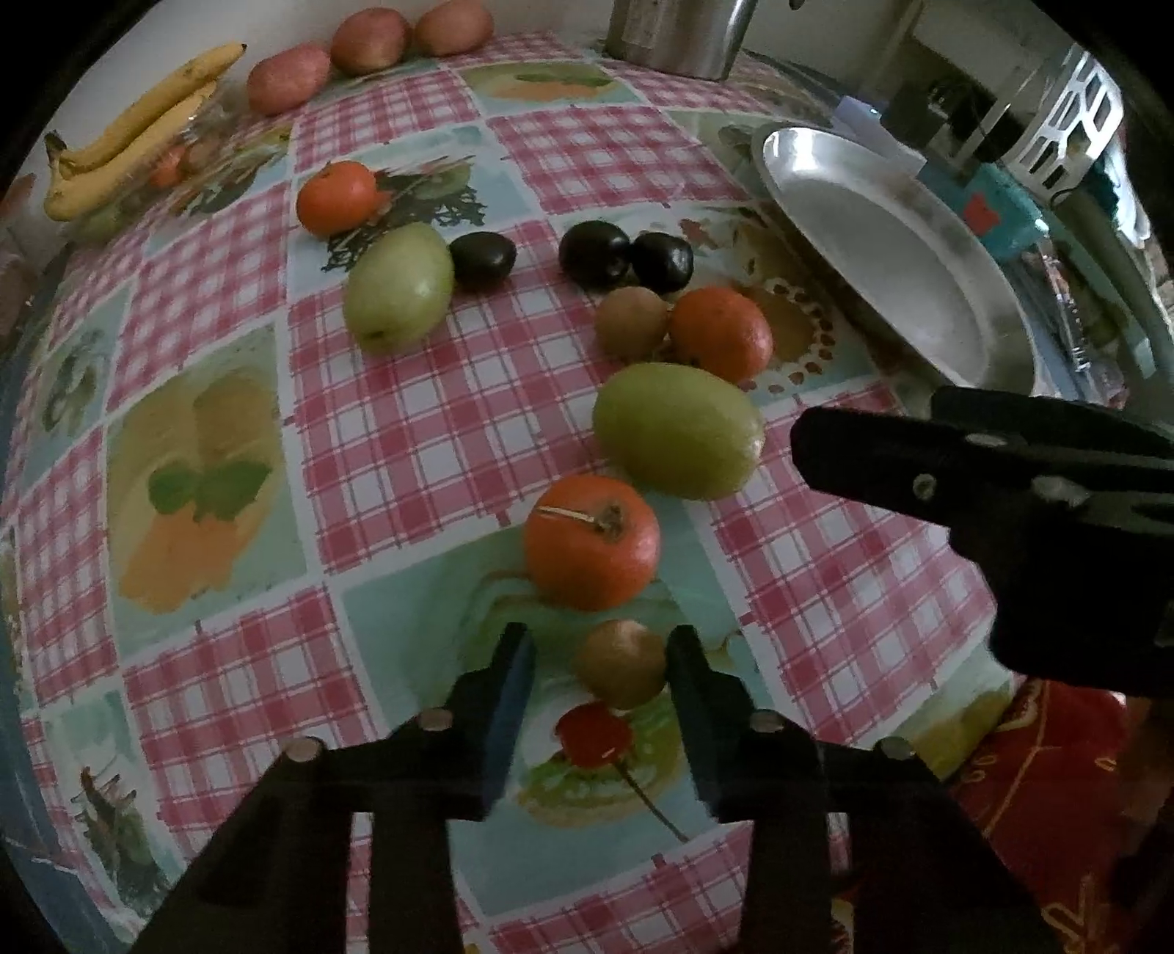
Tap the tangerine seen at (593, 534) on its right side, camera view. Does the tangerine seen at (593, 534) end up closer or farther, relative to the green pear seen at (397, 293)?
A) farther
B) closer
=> B
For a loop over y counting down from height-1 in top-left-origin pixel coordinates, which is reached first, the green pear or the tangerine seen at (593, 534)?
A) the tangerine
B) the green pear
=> A
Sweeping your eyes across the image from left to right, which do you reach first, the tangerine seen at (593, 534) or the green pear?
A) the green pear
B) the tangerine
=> A
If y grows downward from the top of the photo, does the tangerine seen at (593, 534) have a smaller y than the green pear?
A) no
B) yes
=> A
